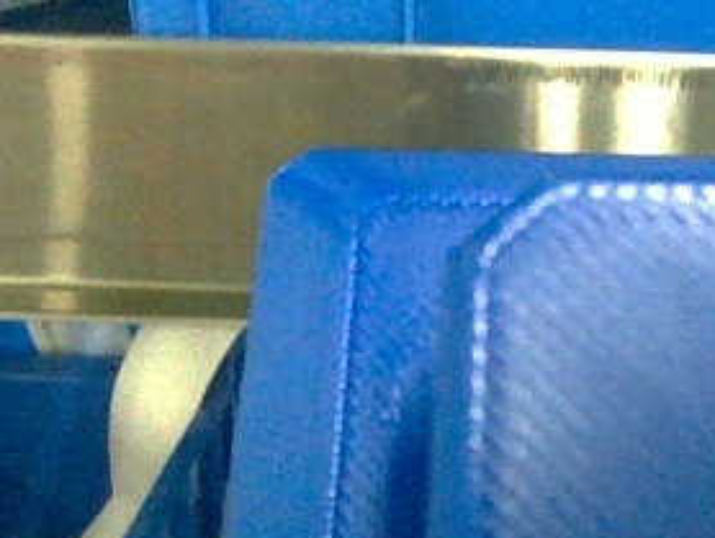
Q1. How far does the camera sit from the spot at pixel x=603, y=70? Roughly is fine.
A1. 0.31 m.

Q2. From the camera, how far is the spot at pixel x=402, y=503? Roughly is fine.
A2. 0.07 m.

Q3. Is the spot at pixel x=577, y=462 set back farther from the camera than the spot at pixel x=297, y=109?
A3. No.

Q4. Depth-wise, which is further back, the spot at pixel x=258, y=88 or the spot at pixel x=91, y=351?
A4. The spot at pixel x=91, y=351.

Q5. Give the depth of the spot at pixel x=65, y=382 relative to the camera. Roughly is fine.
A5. 0.98 m.

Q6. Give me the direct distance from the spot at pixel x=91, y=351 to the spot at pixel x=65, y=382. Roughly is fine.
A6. 0.04 m.

